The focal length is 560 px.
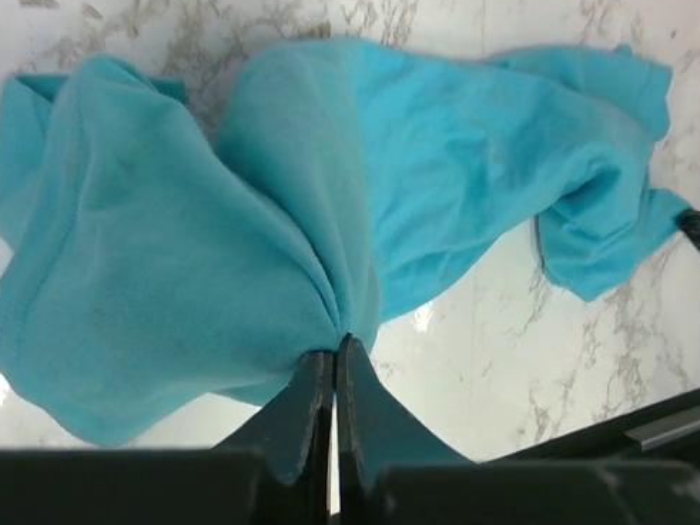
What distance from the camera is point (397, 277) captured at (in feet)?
1.117

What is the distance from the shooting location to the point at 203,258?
0.169 metres

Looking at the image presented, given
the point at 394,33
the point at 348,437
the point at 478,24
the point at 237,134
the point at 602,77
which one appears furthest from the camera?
the point at 602,77

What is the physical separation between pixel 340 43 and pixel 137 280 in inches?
6.89

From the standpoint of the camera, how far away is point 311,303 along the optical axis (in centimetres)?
15.3

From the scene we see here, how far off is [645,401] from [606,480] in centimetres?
54.0

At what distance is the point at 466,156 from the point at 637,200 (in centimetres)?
11.7

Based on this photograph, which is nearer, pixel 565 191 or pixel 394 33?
pixel 394 33

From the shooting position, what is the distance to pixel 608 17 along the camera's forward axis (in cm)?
38.2

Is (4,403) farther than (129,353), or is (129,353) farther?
(4,403)

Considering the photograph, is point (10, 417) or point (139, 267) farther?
point (10, 417)

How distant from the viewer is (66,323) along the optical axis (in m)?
0.175

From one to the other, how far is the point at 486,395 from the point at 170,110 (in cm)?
30.5

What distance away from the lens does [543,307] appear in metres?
0.414

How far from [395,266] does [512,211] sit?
0.078 meters

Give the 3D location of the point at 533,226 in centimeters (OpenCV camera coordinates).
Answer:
(12.8, -2.5, 39.2)

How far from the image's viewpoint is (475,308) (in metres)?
0.385

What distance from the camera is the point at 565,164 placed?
1.070 feet

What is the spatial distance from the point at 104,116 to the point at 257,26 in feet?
0.382

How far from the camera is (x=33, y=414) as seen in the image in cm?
27.3

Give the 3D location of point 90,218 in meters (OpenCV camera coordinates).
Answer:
(-0.087, -0.015, 0.185)

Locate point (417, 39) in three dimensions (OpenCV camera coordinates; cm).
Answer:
(3.8, -12.7, 32.2)

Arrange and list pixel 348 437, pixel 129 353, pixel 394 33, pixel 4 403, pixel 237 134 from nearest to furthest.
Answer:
pixel 348 437 → pixel 129 353 → pixel 237 134 → pixel 4 403 → pixel 394 33
